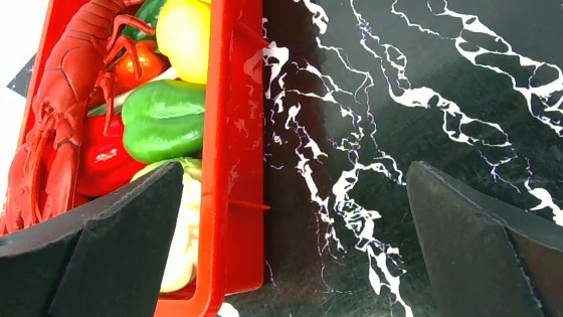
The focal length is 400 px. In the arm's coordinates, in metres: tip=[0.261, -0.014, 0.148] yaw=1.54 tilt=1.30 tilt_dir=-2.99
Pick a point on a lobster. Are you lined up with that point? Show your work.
Lobster: at (89, 43)
Going straight down, the gripper lands at: (410, 215)
Error right in the image: about -0.273 m
Error up in the image: about 0.178 m
Image right, in the arm's axes = (cos(yaw), sin(yaw)) = (cos(1.54), sin(1.54)) = (0.031, 1.000)
Image up, in the arm's axes = (-sin(yaw), cos(yaw)) = (-1.000, 0.031)
Move = error right * image right + error up * image up = -0.273 * (0.031, 1.000) + 0.178 * (-1.000, 0.031) = (-0.186, -0.267) m
Target = tip + move = (0.261, -0.014) + (-0.186, -0.267) = (0.075, -0.281) m
Length of the move = sqrt((-0.186)^2 + (-0.267)^2) = 0.325 m
Lined up (within 0.02 m)? 0.325 >= 0.02, so no
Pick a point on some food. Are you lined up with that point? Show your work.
Food: at (179, 273)
Going straight down, the gripper lands at: (410, 215)
Error right in the image: about -0.137 m
Error up in the image: about -0.034 m
Image right, in the arm's axes = (cos(yaw), sin(yaw)) = (cos(1.54), sin(1.54)) = (0.031, 1.000)
Image up, in the arm's axes = (-sin(yaw), cos(yaw)) = (-1.000, 0.031)
Move = error right * image right + error up * image up = -0.137 * (0.031, 1.000) + (-0.034) * (-1.000, 0.031) = (0.030, -0.138) m
Target = tip + move = (0.261, -0.014) + (0.030, -0.138) = (0.291, -0.152) m
Length of the move = sqrt(0.030^2 + (-0.138)^2) = 0.141 m
Lined up (within 0.02 m)? 0.141 >= 0.02, so no
